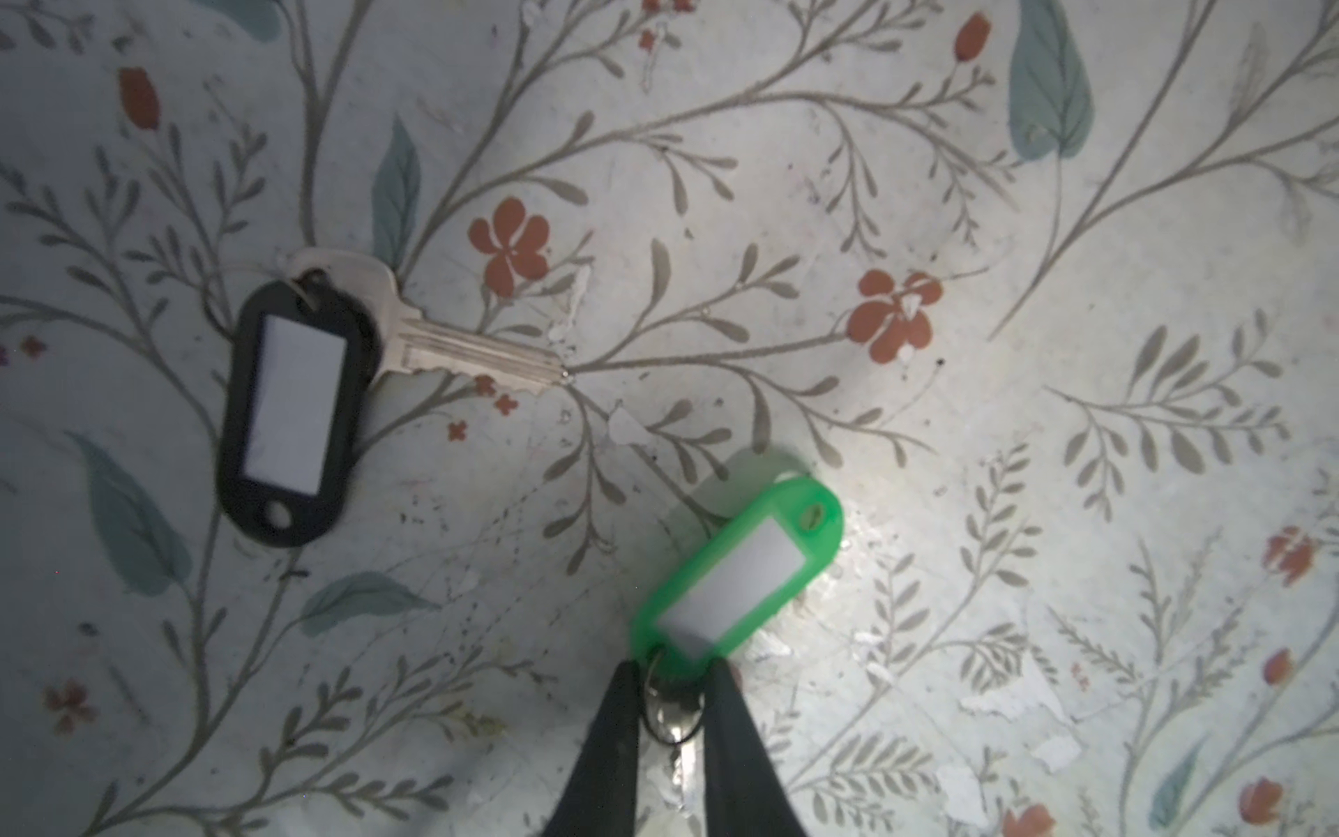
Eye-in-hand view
Suppose a light puff of air blows the bright green plastic tag at x=774, y=547 slightly toward the camera's right. Do the bright green plastic tag at x=774, y=547 and the black-framed tag at x=304, y=341 end up further apart or closer together? Answer: further apart
To start with the leftmost of the two items in the image, which should the arm pick up, the black-framed tag at x=304, y=341 or the bright green plastic tag at x=774, y=547? Answer: the black-framed tag
In pixel coordinates with the origin at the top-left and y increasing downward, which has the larger y value: the black-framed tag at x=304, y=341 or the bright green plastic tag at x=774, y=547? Answer: the bright green plastic tag
